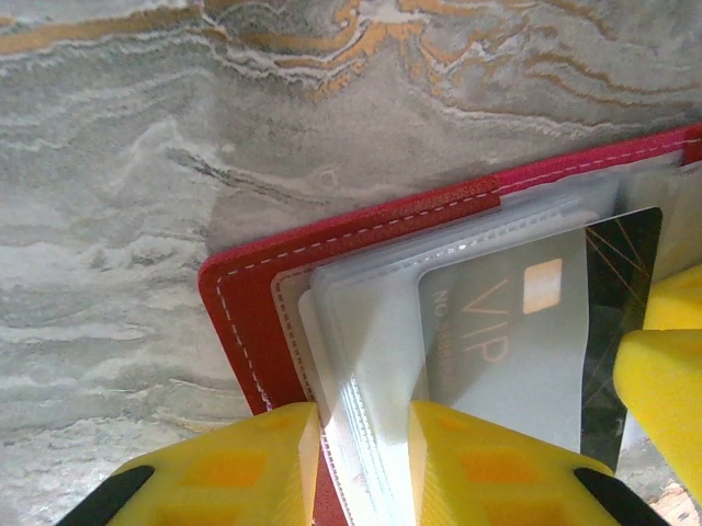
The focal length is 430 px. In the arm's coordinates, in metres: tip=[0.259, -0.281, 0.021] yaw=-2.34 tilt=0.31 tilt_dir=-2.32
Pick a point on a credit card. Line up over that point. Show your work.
Credit card: pixel (499, 329)
Spot straight below the gripper: (362, 425)
Offset right in the image ≈ 0.030 m
Offset up in the image ≈ 0.019 m
Image right, in the arm's axes = (cos(yaw), sin(yaw)) = (cos(-2.34), sin(-2.34)) = (-0.696, -0.718)
Image up, in the arm's axes = (-sin(yaw), cos(yaw)) = (0.718, -0.696)
Move = offset right × image right + offset up × image up = 0.030 × (-0.696, -0.718) + 0.019 × (0.718, -0.696) = (-0.007, -0.035) m
Target = tip + move = (0.259, -0.281) + (-0.007, -0.035) = (0.252, -0.316) m
Distance to move = √((-0.007)² + (-0.035)²) = 0.036 m
Lined up already (within 0.02 m)? 0.036 ≥ 0.02, so no
